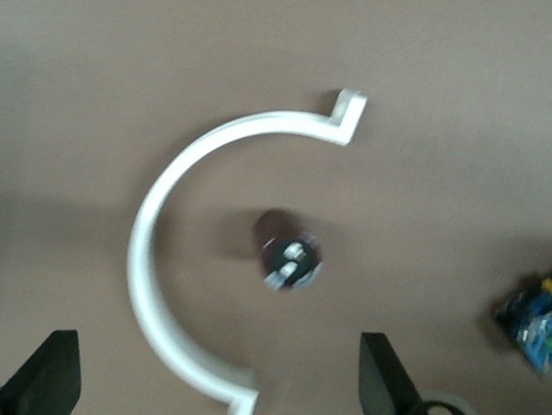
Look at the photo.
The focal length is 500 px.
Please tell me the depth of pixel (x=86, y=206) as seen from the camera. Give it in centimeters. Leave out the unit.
26.6
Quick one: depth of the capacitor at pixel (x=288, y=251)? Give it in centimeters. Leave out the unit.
23.4
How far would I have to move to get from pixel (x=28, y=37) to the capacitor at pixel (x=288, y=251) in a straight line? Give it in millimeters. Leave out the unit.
171
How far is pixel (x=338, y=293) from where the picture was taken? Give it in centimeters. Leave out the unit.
29.5
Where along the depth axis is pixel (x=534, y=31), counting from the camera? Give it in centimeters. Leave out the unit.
27.3
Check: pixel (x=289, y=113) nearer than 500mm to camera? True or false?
true
